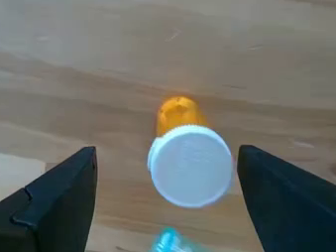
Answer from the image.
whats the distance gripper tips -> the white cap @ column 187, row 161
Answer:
0.6 cm
